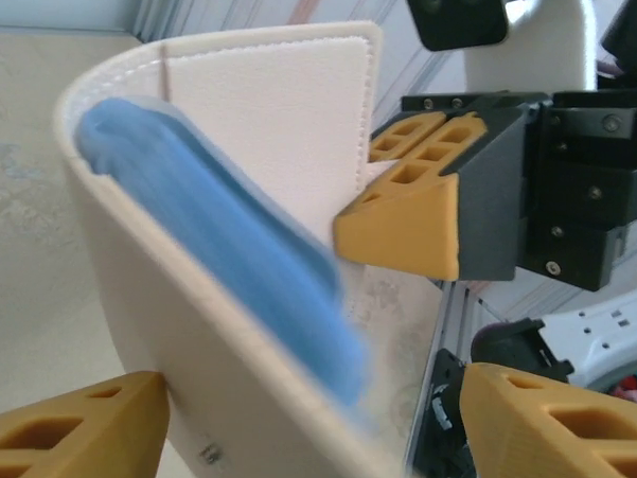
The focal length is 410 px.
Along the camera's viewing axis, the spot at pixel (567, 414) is 0.071 meters out.
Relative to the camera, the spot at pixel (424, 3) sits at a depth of 0.157 meters.
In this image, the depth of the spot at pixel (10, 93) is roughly 0.459 meters.
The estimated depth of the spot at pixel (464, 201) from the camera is 0.126 meters.
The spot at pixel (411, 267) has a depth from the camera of 0.132 meters.
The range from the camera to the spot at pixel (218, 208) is 0.073 meters.
